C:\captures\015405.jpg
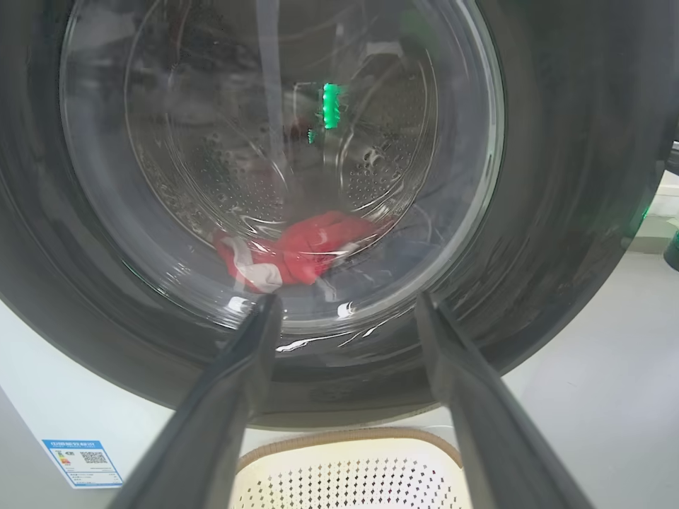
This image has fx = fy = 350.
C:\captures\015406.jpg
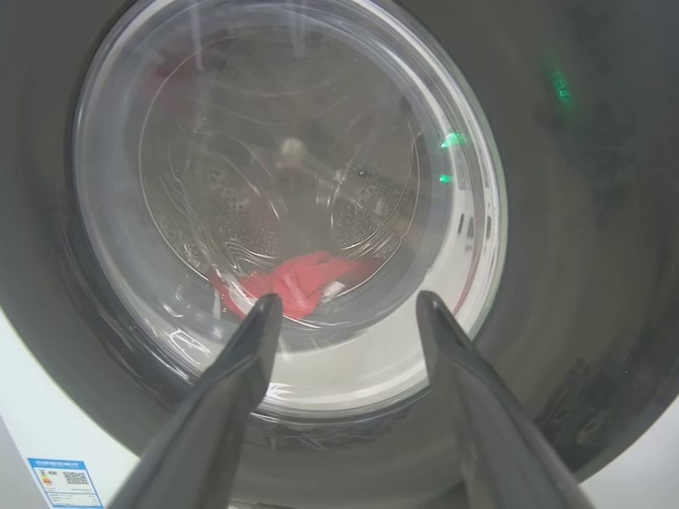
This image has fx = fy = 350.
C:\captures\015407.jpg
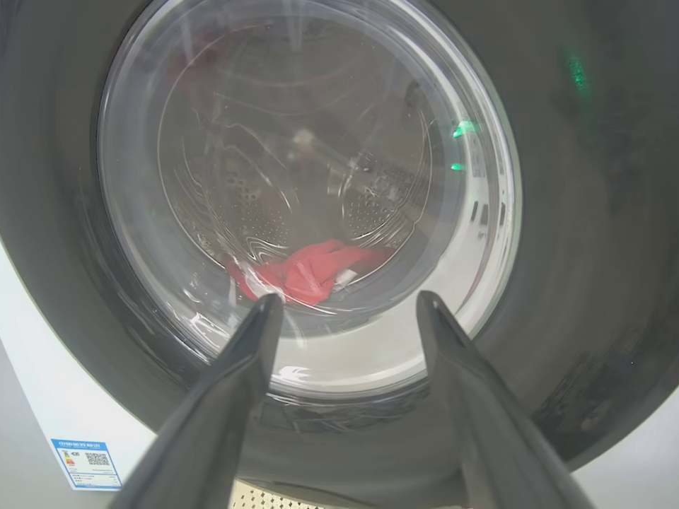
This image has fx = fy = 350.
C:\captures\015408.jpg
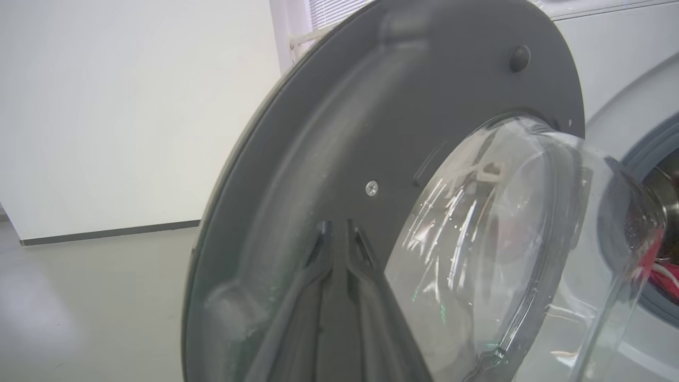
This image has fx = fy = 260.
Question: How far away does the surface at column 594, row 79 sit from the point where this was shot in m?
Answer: Roughly 0.298 m.

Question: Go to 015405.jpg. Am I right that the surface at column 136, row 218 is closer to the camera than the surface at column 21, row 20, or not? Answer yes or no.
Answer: No.

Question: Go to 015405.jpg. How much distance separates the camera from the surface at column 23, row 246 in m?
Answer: Roughly 0.241 m.

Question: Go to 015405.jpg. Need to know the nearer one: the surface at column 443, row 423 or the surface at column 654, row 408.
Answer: The surface at column 443, row 423.

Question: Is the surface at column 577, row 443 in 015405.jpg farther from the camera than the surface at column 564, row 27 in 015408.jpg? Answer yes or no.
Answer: Yes.

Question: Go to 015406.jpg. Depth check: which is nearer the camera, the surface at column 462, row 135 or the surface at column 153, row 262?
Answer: The surface at column 462, row 135.

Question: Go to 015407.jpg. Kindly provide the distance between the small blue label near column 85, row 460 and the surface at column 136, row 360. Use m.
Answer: Roughly 0.243 m.

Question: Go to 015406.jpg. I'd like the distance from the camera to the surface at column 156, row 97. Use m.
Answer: Roughly 0.274 m.

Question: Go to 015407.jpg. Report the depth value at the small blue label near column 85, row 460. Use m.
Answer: Roughly 0.435 m.

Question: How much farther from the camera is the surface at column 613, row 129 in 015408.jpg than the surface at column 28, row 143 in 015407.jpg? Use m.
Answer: 0.073 m.

